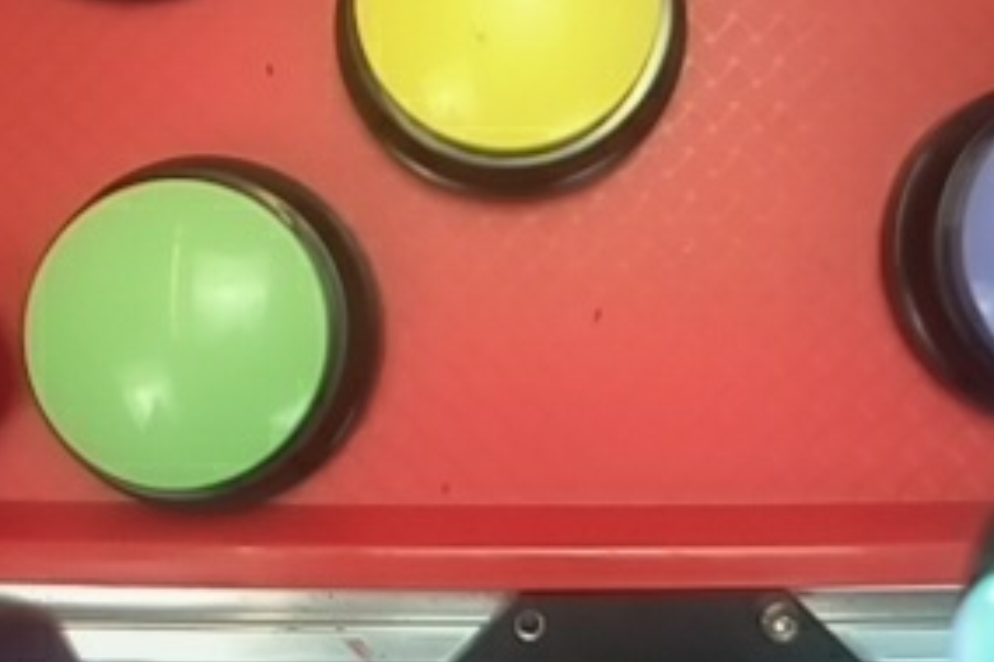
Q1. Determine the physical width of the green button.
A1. 69 mm

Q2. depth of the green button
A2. 253 mm

